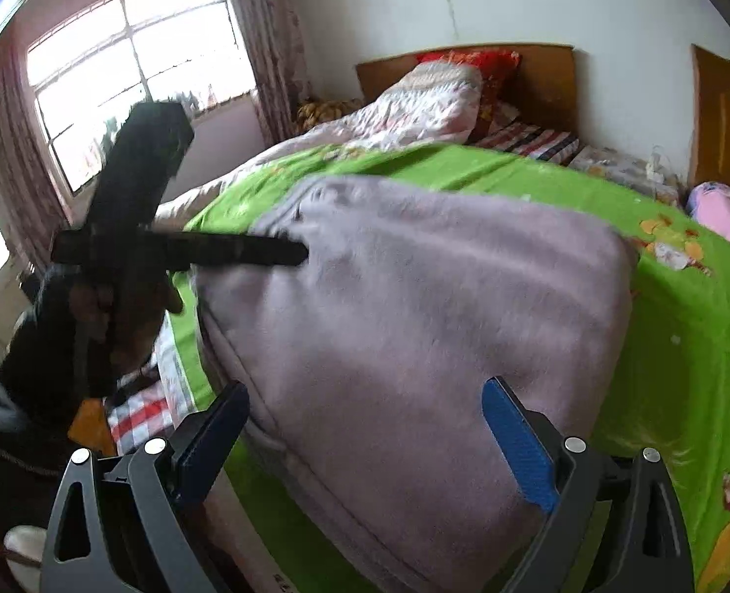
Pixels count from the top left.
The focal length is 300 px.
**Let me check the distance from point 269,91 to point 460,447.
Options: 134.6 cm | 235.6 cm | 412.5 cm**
235.6 cm

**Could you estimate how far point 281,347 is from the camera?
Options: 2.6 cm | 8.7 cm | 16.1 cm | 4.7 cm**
16.1 cm

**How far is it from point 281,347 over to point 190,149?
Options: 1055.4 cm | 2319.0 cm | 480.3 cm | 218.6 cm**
218.6 cm

